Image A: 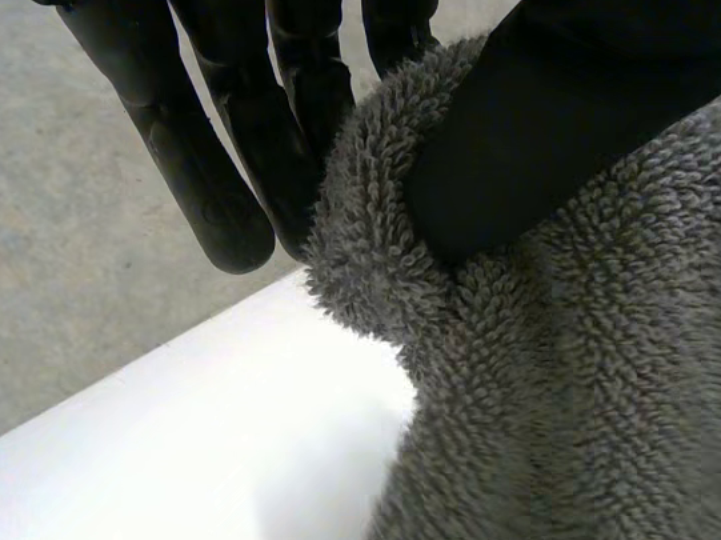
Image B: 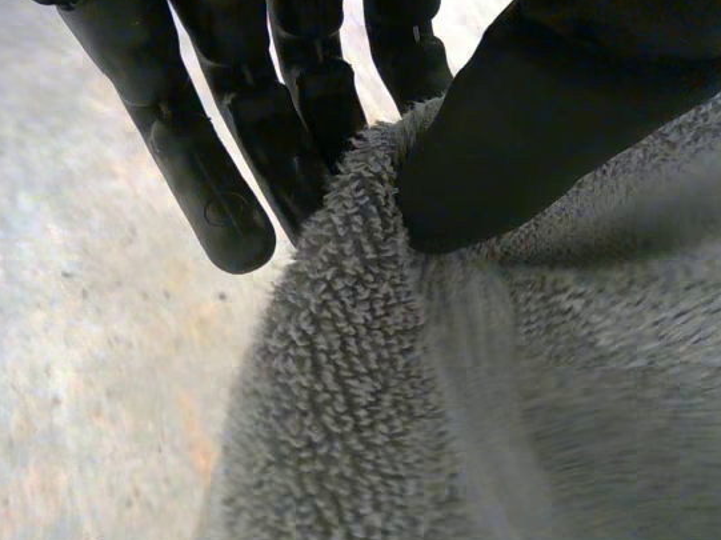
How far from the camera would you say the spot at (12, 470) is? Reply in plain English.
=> About 20 inches from the camera.
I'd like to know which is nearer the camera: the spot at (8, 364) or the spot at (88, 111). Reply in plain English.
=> Looks like the spot at (8, 364).
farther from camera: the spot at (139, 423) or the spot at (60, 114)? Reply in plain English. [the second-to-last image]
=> Looks like the spot at (60, 114).
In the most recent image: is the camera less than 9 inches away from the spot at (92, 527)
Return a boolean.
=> false
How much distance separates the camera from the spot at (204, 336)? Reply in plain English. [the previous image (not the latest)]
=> Roughly 23 inches.
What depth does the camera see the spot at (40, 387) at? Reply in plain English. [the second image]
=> About 21 inches.
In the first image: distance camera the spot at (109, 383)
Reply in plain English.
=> The spot at (109, 383) sits about 23 inches away.
